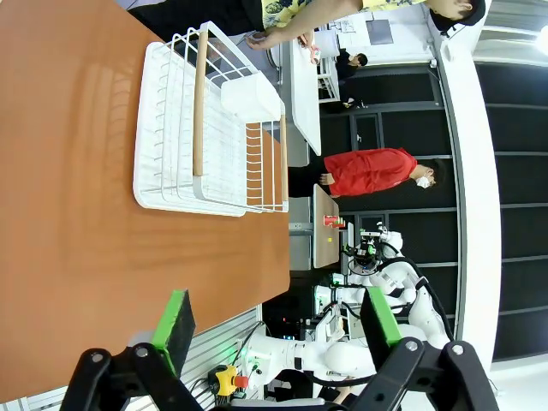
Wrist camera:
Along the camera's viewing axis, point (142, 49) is 19.0 inches out.
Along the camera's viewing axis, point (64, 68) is 13.0 inches out.
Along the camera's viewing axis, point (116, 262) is 17.0 inches out.
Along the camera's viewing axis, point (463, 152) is 151.2 inches out.
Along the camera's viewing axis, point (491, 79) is 149.4 inches out.
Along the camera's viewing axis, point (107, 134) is 16.5 inches out.
